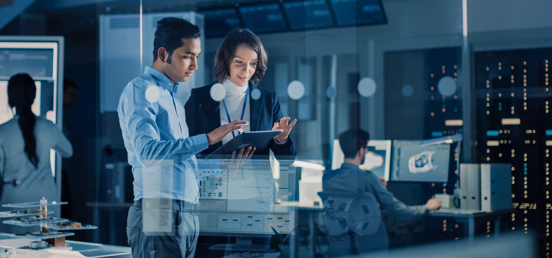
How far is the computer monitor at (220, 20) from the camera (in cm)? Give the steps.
Edge pixels: (204, 29), (240, 20)
True size ≈ 28.7 cm
Apparent size = √((240 - 204)² + (29 - 20)²) = 37 px
Focal length ≈ 490 px
Distance from the camera = focal length × true size / apparent size = 490 × 28.7 / 37 = 380.1 cm
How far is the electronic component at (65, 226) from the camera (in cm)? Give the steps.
Edge pixels: (40, 225), (97, 228)
True size ≈ 29.9 cm
Apparent size = √((97 - 40)² + (228 - 225)²) = 57 px
Distance from the camera = focal length × true size / apparent size = 490 × 29.9 / 57 = 257.0 cm
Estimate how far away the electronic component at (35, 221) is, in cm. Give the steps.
Edge pixels: (4, 223), (66, 218)
True size ≈ 32.7 cm
Apparent size = √((66 - 4)² + (223 - 218)²) = 62 px
Distance from the camera = focal length × true size / apparent size = 490 × 32.7 / 62 = 258.4 cm
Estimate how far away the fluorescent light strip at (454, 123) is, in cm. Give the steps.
Edge pixels: (444, 122), (462, 122)
True size ≈ 13.5 cm
Apparent size = 462 - 444 = 18 px
Distance from the camera = focal length × true size / apparent size = 490 × 13.5 / 18 = 367.5 cm
